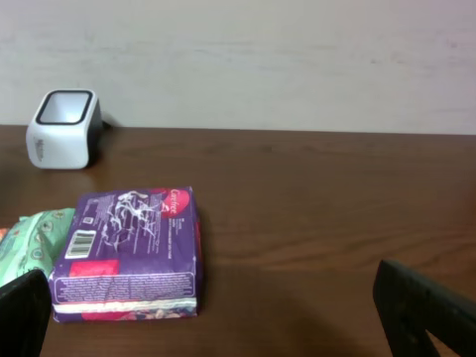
Q: If you ran a tape measure from the lens to each object, which of the scanner or the purple pack would give the larger reading?
A: the scanner
Q: With col = 1 - int(2 * x / width), which index would the scanner get, column 1 or column 0?
A: column 1
Q: Suppose a leash fixed at the camera lets a toy go as far as the purple pack at most. Could the toy get to the scanner?
A: no
Q: Taking x to grow rightward, would the offset dx = x_centre - x_object for the scanner be negative or positive?
A: positive
